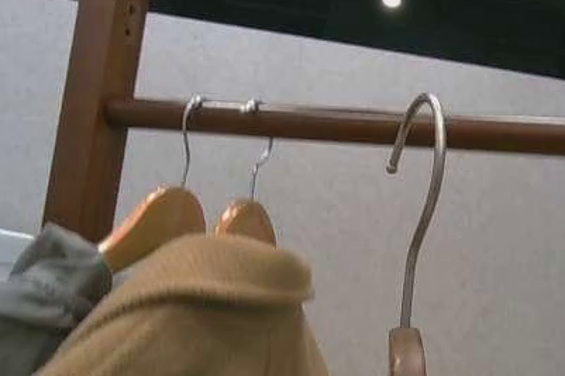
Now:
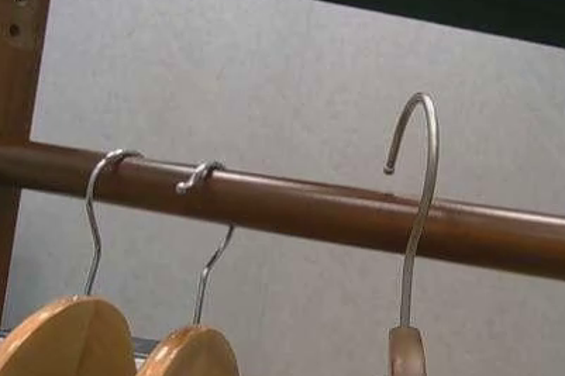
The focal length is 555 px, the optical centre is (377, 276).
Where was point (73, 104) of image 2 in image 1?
hidden
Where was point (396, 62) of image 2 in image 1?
[381, 90]
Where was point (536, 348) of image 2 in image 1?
[519, 347]
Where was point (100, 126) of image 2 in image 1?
hidden
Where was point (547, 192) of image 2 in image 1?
[522, 202]
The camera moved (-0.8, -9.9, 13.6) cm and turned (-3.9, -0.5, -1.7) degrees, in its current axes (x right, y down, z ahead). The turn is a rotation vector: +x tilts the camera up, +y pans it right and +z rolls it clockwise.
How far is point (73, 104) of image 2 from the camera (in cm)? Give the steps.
In image 1: hidden, so can't triangulate
Depth ≈ 161.1 cm
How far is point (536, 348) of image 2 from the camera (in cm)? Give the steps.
In image 1: (519, 347)
Lens distortion: small
Corrected for the turn = (519, 347) rotated by (3.9, 0.5, 1.7) degrees = (522, 313)
Shift in y = 313 − 348 = -35 px
Pixels from centre = 313 − 276 = 37 px
Depth = (focal length × move down − pixels from centre × move ahead) ÷ shift = (555 × (-9.9) − 37 × 13.6) ÷ (-35) = (-5494.5 − 503.2) ÷ (-35) = -5997.7 ÷ (-35) = 171.4 cm
